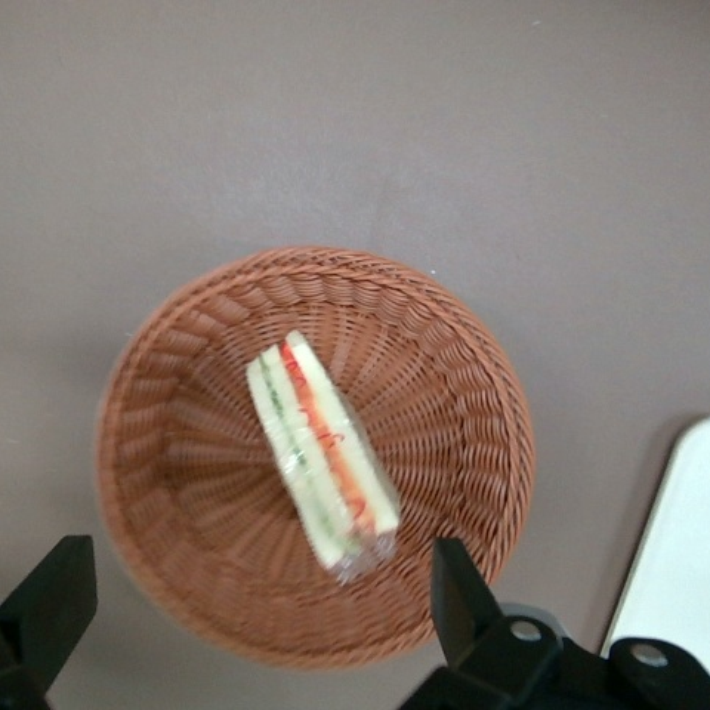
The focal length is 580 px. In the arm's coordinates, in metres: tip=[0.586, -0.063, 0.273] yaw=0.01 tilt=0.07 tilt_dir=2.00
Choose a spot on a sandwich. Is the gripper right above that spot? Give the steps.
Sandwich: pixel (321, 451)
Where the gripper would land: (297, 415)
Offset right in the picture: about 0.015 m
Offset up in the picture: about -0.019 m
Picture right, in the arm's axes = (cos(yaw), sin(yaw)) = (cos(0.01), sin(0.01)) = (1.000, 0.010)
Picture up, in the arm's axes = (-sin(yaw), cos(yaw)) = (-0.010, 1.000)
Move = offset right * picture right + offset up * picture up = 0.015 * (1.000, 0.010) + (-0.019) * (-0.010, 1.000) = (0.015, -0.019) m
Target = tip + move = (0.586, -0.063) + (0.015, -0.019) = (0.601, -0.082) m
Distance to move = sqrt(0.015^2 + (-0.019)^2) = 0.024 m
Lined up (within 0.02 m)? 0.024 >= 0.02, so no
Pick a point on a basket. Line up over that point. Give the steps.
Basket: pixel (454, 379)
Where the gripper would land: (297, 415)
Offset right in the picture: about 0.109 m
Offset up in the picture: about 0.013 m
Picture right, in the arm's axes = (cos(yaw), sin(yaw)) = (cos(0.01), sin(0.01)) = (1.000, 0.010)
Picture up, in the arm's axes = (-sin(yaw), cos(yaw)) = (-0.010, 1.000)
Move = offset right * picture right + offset up * picture up = 0.109 * (1.000, 0.010) + 0.013 * (-0.010, 1.000) = (0.109, 0.014) m
Target = tip + move = (0.586, -0.063) + (0.109, 0.014) = (0.695, -0.049) m
Distance to move = sqrt(0.109^2 + 0.014^2) = 0.110 m
Lined up already (within 0.02 m)? 0.110 >= 0.02, so no
